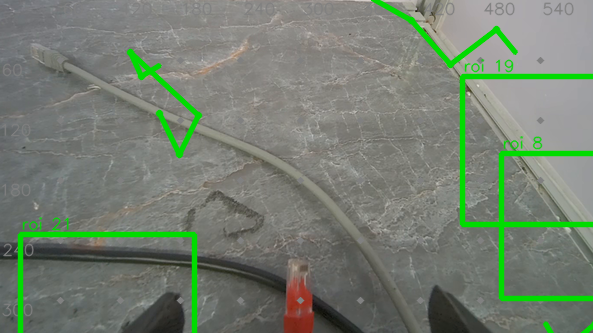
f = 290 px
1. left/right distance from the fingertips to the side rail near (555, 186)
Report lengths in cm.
20.2 right
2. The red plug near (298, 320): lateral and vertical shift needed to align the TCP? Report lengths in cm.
0.2 left, then 3.7 down
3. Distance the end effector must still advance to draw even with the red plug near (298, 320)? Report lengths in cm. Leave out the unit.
2.1
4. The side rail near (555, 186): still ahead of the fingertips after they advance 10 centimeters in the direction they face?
yes
